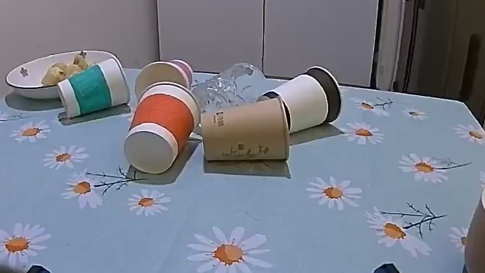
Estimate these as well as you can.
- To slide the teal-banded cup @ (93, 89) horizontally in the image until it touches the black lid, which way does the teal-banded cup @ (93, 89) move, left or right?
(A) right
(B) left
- A
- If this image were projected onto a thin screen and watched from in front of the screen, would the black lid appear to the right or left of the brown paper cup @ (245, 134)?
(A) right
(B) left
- A
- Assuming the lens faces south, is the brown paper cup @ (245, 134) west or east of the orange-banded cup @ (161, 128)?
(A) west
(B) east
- A
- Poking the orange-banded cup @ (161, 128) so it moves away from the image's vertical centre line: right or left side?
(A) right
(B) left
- A
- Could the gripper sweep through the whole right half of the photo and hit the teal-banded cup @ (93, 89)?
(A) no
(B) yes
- A
